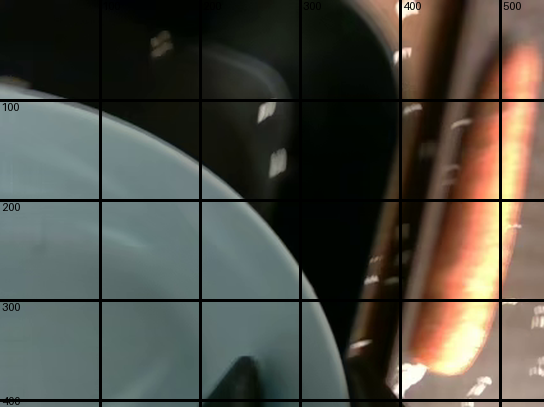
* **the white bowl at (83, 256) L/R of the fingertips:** Left
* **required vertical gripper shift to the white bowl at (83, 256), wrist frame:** Up 2.3 centimeters
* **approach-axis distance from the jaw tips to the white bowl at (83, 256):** 1.5 centimeters
